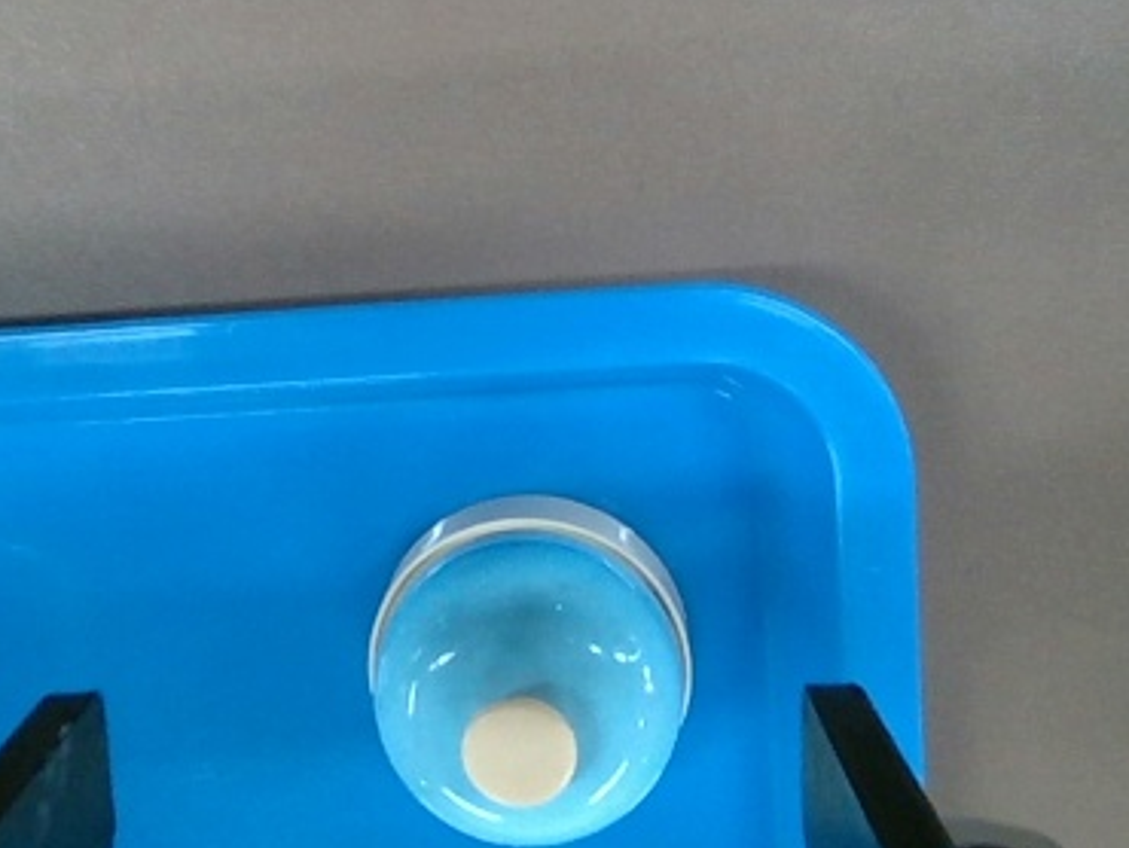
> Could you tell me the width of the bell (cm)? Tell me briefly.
To fit around the bell, the fingers should spread 6.0 cm.
